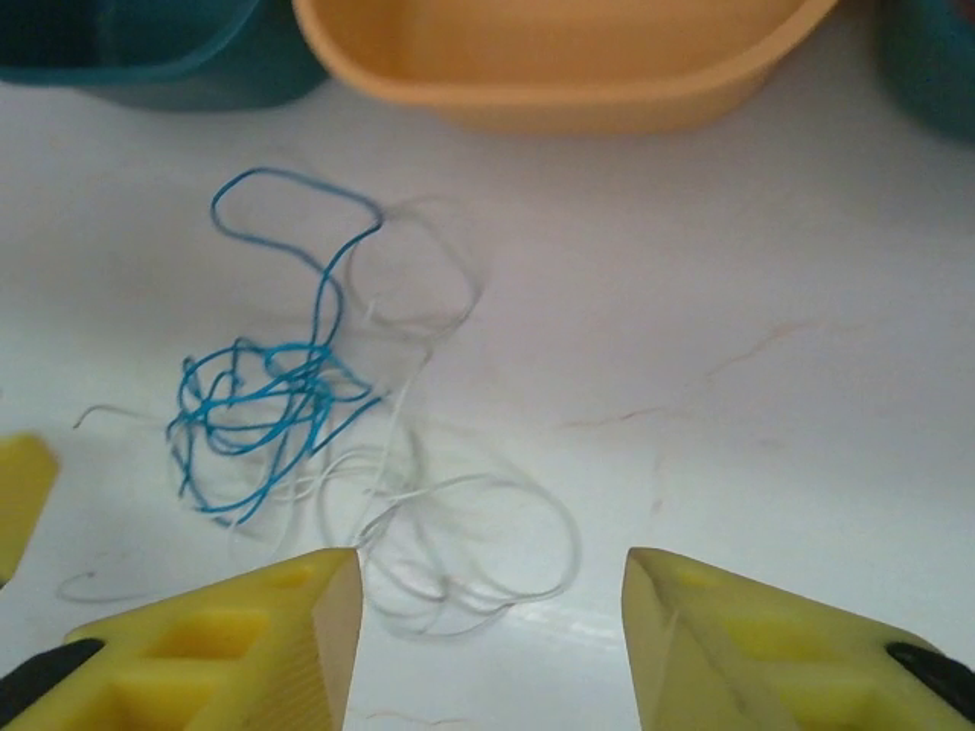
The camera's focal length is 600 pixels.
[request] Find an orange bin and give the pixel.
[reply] 564,46
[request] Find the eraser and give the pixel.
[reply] No eraser in view
